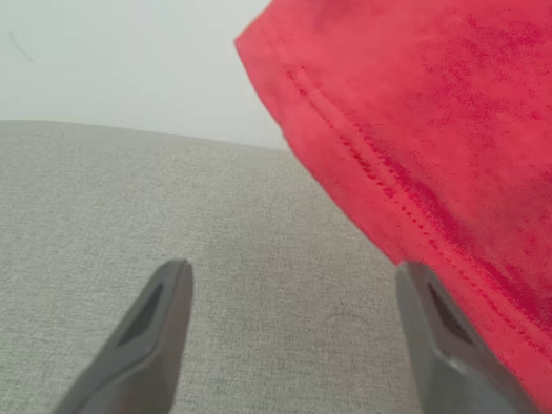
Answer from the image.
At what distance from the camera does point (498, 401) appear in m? 0.070 m
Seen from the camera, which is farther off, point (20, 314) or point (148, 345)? point (20, 314)
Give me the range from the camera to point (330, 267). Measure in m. 0.296 m
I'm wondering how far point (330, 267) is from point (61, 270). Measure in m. 0.151 m
